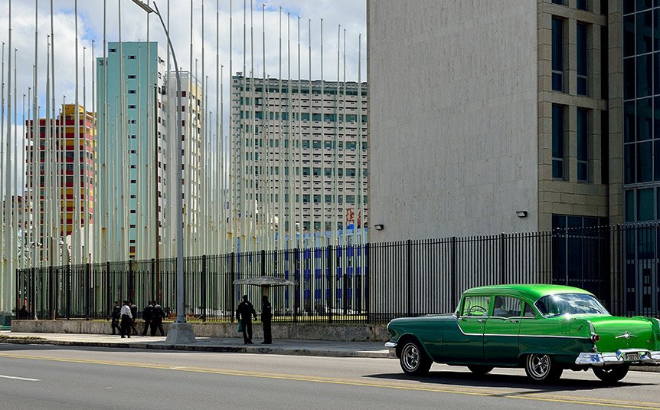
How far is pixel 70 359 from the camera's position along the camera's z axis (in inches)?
1058

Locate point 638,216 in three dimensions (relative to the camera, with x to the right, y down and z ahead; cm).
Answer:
(1245, 46, 4368)

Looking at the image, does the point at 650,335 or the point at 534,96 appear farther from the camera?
the point at 534,96

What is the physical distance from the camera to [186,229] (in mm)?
78869

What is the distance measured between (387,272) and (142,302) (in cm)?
1595

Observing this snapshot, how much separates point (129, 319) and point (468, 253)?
597 inches

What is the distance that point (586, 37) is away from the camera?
44.8 meters

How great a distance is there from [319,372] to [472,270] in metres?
12.9

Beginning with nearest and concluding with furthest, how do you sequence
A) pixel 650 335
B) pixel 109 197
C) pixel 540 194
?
pixel 650 335
pixel 540 194
pixel 109 197

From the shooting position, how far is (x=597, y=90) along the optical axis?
44590mm

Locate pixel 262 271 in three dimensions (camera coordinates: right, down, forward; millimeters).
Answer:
(-2406, 2366, 38382)

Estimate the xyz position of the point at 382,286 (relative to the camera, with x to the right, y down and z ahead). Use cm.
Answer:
(172, 266, 3548)

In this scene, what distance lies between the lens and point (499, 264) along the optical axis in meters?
32.7

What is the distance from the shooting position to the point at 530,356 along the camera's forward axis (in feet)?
58.1

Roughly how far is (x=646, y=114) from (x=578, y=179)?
12.3 feet

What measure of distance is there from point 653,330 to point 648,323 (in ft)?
0.49

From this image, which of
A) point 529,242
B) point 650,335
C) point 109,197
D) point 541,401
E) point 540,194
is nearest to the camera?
point 541,401

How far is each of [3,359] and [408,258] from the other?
507 inches

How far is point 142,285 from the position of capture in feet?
155

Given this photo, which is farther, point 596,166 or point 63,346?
point 596,166

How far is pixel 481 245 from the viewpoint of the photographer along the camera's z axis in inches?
1306

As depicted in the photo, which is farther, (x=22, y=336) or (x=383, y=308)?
(x=22, y=336)

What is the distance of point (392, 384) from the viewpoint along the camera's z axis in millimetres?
17874
